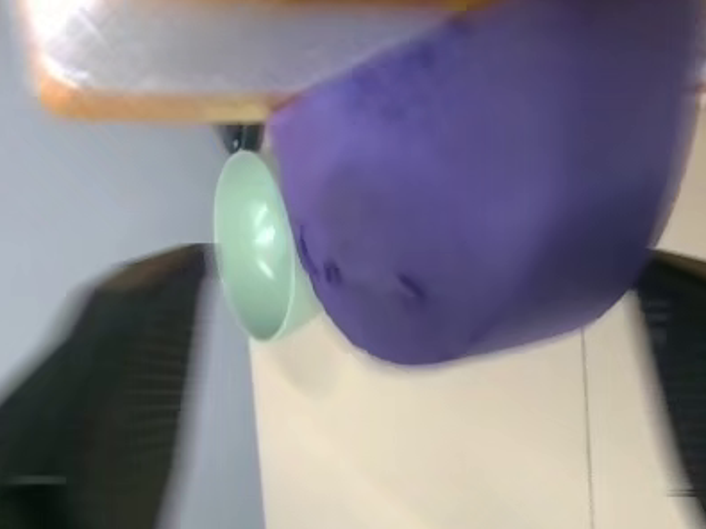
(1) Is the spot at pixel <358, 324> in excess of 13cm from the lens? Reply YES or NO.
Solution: NO
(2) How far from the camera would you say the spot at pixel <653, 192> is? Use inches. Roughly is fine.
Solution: approximately 3in
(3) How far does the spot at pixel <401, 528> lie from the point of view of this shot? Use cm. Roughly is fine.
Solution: approximately 48cm
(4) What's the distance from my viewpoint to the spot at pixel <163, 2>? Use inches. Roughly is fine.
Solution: approximately 3in
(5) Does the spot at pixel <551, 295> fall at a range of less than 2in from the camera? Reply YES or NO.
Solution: NO
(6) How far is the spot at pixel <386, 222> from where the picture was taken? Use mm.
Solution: approximately 87mm
